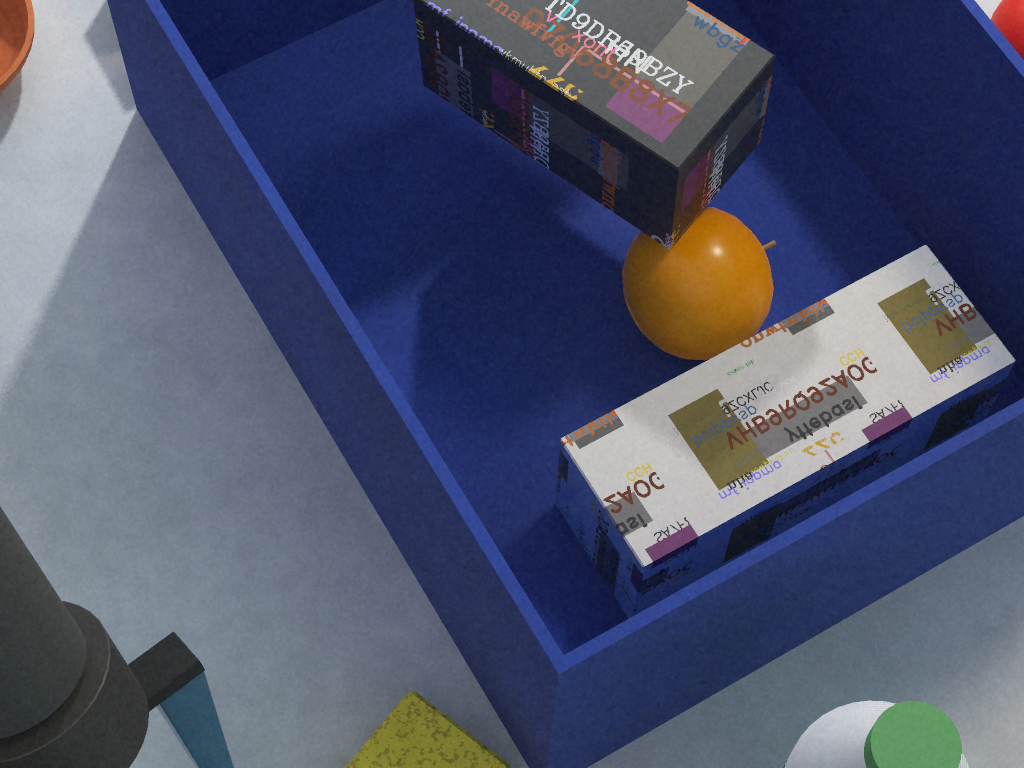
distance camera to point x=395, y=10: 104.3 centimeters
the box at x=778, y=428 depth estimate: 86.7 centimeters
point x=683, y=698 z-depth: 86.6 centimeters
real distance the box at x=778, y=428 to point x=506, y=117: 18.6 centimeters
point x=942, y=206 depth estimate: 94.8 centimeters
point x=127, y=342 / point x=669, y=211 distance: 27.0 centimeters
point x=395, y=10 → point x=683, y=698 length: 39.4 centimeters
